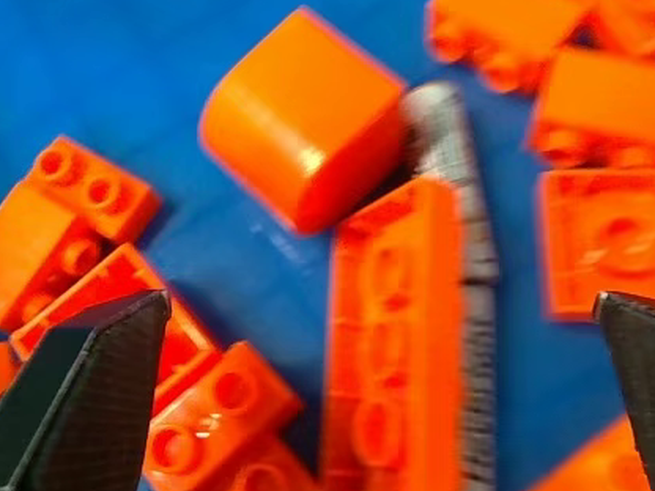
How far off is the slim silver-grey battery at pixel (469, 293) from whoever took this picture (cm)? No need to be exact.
It's roughly 13 cm from the lens.
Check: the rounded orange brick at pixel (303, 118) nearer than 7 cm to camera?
No.
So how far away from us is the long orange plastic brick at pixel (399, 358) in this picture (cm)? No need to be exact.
Maybe 12 cm.
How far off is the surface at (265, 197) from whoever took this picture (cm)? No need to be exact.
Close to 14 cm.
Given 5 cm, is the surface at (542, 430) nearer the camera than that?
No.
